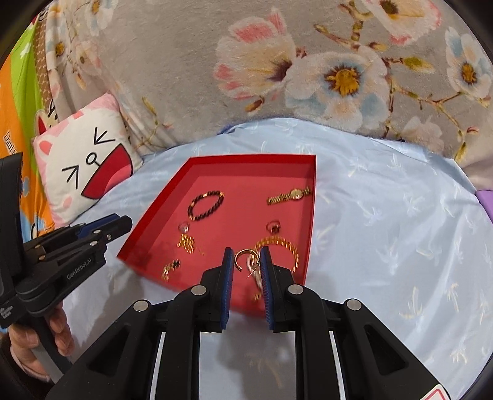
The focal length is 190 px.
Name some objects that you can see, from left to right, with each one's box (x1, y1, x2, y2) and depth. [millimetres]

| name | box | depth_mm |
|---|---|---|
| red tray | [118, 154, 316, 315] | 346 |
| gold earring | [161, 259, 180, 282] | 248 |
| gold earring | [177, 233, 195, 254] | 276 |
| ring | [178, 221, 189, 234] | 299 |
| gold bracelet | [252, 235, 299, 273] | 248 |
| ring | [266, 220, 281, 235] | 265 |
| gold wristwatch | [267, 186, 312, 205] | 291 |

